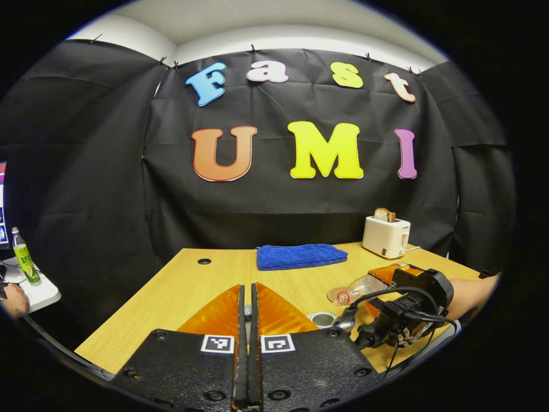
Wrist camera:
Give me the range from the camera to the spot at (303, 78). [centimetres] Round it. 77 cm
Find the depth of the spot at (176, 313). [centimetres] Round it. 30 cm
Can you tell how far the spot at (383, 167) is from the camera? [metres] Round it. 0.76 m
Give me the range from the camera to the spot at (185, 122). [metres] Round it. 0.76 m
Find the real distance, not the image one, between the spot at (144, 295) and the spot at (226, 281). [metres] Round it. 0.24 m
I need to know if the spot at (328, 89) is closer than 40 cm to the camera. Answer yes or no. no
